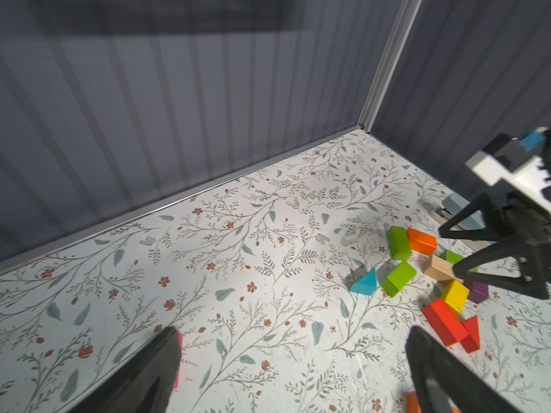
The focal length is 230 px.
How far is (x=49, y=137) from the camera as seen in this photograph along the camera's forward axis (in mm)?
352

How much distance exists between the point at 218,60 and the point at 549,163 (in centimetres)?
47.8

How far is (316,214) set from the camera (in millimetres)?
519

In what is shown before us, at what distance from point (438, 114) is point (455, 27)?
0.20 m

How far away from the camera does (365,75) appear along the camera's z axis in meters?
0.71

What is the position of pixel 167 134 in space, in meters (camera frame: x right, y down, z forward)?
(-0.201, -0.128, 0.451)

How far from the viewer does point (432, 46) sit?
60.0 cm

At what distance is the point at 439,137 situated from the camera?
2.175ft

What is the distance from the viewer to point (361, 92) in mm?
752

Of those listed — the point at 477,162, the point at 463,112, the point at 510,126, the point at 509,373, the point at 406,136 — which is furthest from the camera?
the point at 406,136

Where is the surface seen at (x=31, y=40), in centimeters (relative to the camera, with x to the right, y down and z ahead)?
(-28.0, -18.0, 28.8)

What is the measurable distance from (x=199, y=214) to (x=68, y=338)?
250 millimetres

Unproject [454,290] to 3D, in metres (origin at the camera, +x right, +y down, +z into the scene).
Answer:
(0.323, 0.142, 0.394)

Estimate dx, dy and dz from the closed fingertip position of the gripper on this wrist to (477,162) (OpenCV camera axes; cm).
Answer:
(22.8, -9.8, 15.7)

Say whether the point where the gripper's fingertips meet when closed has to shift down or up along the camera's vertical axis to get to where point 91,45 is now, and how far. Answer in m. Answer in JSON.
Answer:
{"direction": "up", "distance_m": 0.246}

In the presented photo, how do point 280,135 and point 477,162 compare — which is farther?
point 280,135

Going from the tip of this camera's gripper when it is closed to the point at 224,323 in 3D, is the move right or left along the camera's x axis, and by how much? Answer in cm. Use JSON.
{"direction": "left", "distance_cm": 8.4}

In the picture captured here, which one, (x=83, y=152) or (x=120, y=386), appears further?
(x=83, y=152)

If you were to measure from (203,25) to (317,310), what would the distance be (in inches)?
18.50

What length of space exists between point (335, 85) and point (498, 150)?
1.634ft

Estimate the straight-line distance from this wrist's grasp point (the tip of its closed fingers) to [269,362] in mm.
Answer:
285

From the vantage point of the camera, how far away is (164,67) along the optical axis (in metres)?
0.38

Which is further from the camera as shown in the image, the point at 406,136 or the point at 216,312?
the point at 406,136

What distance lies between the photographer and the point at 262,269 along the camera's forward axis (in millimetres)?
423

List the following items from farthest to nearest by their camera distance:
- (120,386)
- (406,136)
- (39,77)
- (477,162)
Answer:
1. (406,136)
2. (39,77)
3. (477,162)
4. (120,386)

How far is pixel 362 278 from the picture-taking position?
1.291ft

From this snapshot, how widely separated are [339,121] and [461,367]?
790 millimetres
